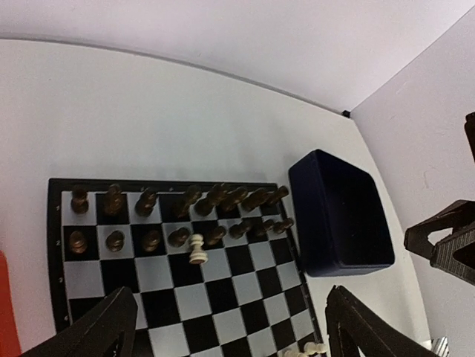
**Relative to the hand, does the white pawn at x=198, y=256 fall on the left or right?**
Left

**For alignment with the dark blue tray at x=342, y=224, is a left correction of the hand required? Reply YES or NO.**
NO

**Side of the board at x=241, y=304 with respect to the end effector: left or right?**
Right

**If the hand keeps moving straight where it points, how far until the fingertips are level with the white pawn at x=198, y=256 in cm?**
11.0 cm

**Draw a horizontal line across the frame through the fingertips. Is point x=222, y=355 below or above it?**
Below

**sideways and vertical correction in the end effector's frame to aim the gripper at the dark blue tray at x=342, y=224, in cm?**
19.8 cm right and 16.9 cm down

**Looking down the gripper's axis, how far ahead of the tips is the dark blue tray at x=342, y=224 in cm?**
27.4 cm

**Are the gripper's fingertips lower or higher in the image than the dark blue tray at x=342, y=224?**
Lower

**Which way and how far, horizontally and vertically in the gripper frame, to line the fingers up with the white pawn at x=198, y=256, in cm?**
3.0 cm left and 7.8 cm down

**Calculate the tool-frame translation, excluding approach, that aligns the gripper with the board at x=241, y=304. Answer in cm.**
1.1 cm right and 13.2 cm down

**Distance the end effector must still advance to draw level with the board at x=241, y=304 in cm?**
9.4 cm

